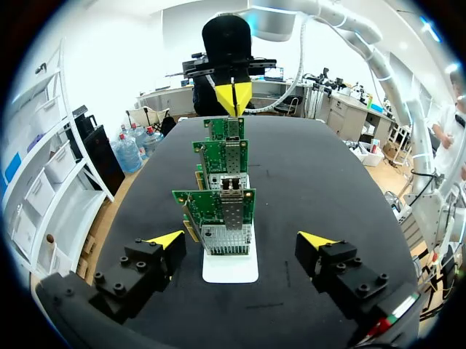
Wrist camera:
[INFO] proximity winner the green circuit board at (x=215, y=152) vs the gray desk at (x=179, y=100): the green circuit board
